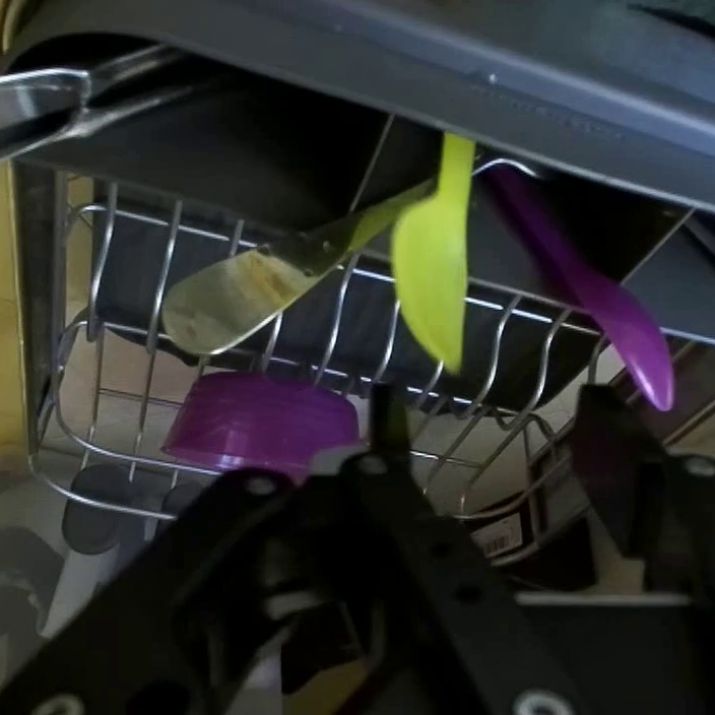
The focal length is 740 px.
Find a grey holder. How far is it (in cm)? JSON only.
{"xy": [469, 91], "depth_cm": 20.8}
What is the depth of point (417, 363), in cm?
44.2
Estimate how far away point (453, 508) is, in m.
0.58
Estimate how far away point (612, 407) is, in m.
0.15
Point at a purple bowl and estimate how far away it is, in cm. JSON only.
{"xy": [260, 420], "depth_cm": 39.7}
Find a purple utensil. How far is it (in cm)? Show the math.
Position in the image: (596, 294)
Edge pixels: (486, 171), (675, 388)
Size in pixels = √((675 − 486)² + (388 − 171)²) = 288 px
Real size ≈ 9.7 cm
Distance from the camera = focal length × real size / size in pixels = 740 × 9.7 / 288 = 24.9 cm
